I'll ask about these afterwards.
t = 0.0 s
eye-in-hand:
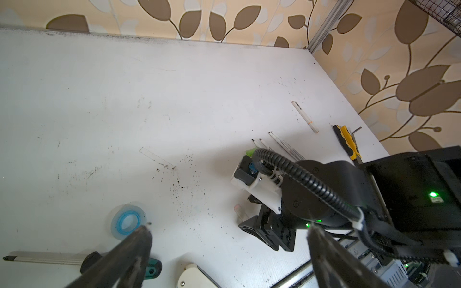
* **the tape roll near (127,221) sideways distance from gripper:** left: 17.9 cm
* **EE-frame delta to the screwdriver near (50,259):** left: 26.6 cm, then down: 16.3 cm, then forward: 8.3 cm
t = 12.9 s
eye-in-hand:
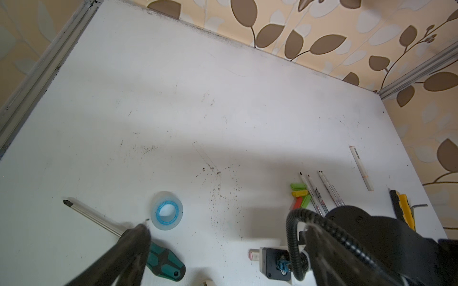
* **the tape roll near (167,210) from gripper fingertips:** 22.7 cm
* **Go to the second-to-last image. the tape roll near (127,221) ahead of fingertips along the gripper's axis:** 13.7 cm
